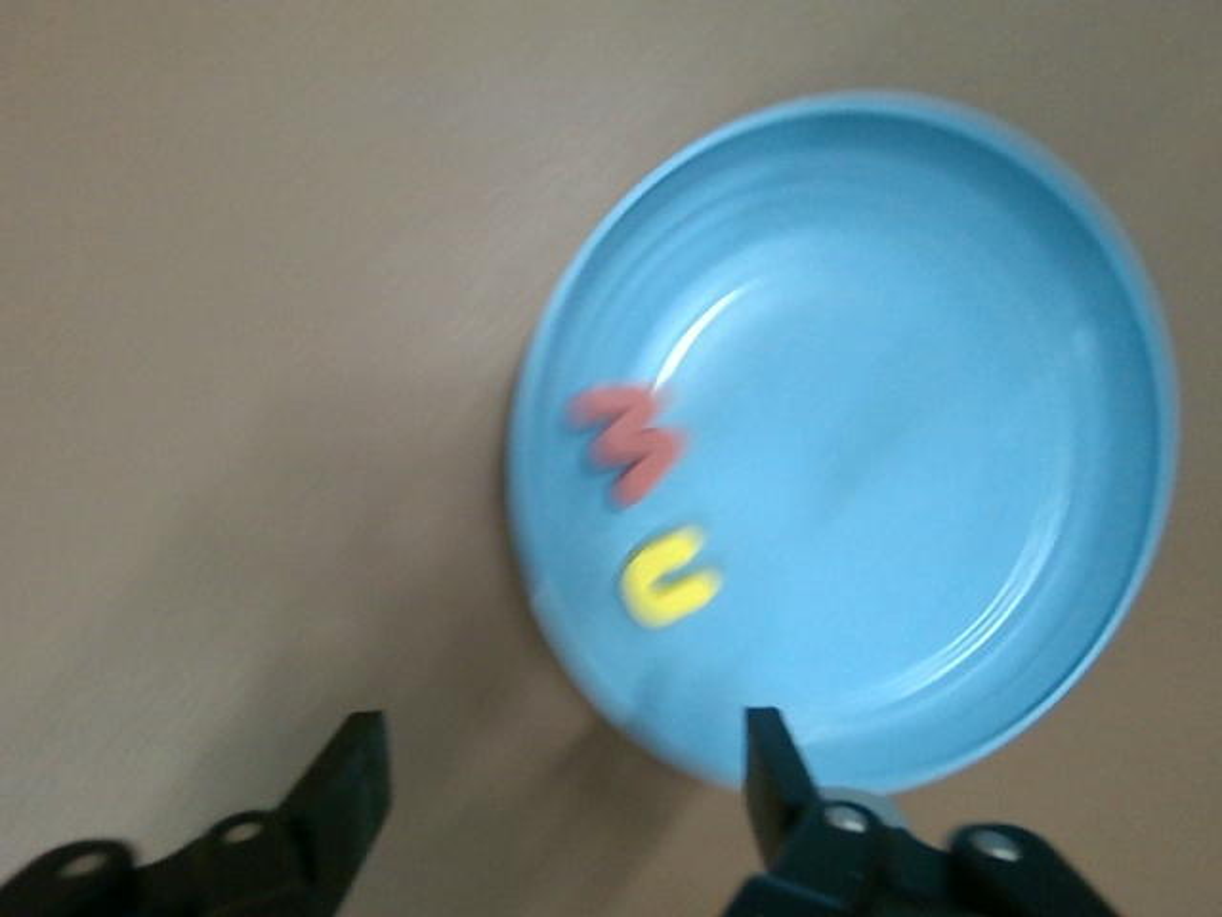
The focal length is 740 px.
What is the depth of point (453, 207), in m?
0.208
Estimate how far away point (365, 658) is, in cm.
21.6
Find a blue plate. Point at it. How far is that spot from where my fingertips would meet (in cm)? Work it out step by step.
Where the fingertips would meet: pixel (566, 730), depth ≈ 16.4 cm
Blue plate: pixel (888, 325), depth ≈ 22.6 cm
Ahead = object depth - fingertip depth = 22.6 - 16.4 = 6.2 cm
Right of the fingertips ≈ 9.5 cm
Down from the fingertips ≈ -10.1 cm
Distance = sqrt(ahead^2 + right^2 + down^2) = sqrt(6.2^2 + 9.5^2 + (-10.1)^2) = 15.2 cm
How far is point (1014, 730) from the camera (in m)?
0.223
